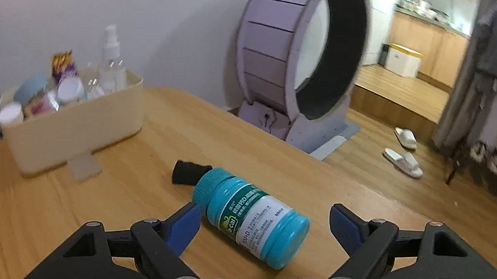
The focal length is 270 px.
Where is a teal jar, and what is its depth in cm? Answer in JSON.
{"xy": [260, 223], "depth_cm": 17.9}
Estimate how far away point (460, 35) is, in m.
2.239
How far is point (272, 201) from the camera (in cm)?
19.2
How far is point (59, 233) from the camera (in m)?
0.170
